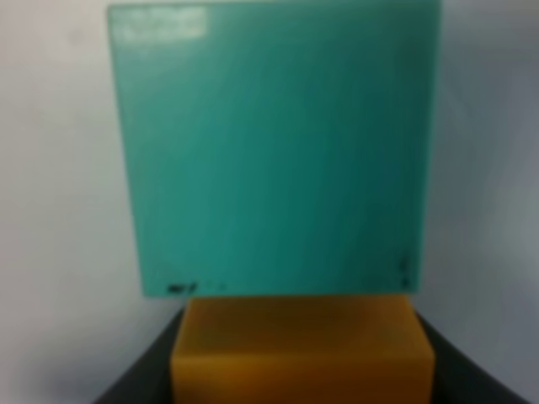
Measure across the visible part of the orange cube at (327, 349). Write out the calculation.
Actual size ≈ 4.8 cm
Opposite edges: (173, 349), (431, 349)
Size in pixels = 431 − 173 = 258 px
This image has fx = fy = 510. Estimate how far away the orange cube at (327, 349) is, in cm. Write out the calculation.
Depth = focal length × actual size / size in pixels = 510 × 4.8 / 258 = 9.5 cm
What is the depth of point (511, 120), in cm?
11.3
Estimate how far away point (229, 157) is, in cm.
7.8
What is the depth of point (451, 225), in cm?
12.1
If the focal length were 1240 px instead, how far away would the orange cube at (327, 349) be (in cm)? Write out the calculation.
Depth = focal length × actual size / size in pixels = 1240 × 4.8 / 258 = 23.1 cm
